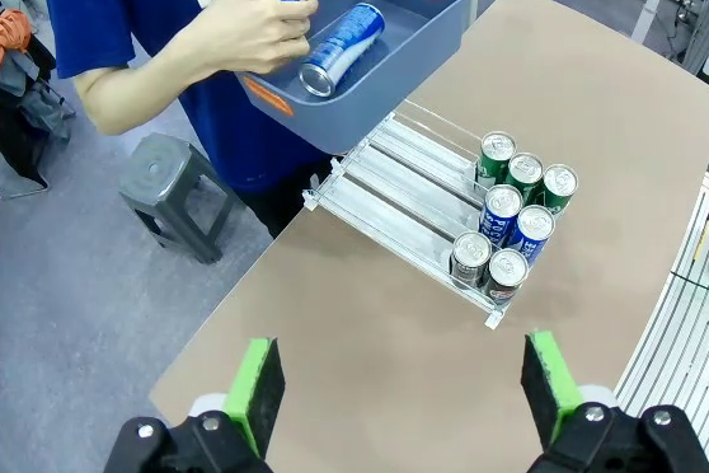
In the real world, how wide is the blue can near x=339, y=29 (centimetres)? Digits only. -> 4.6
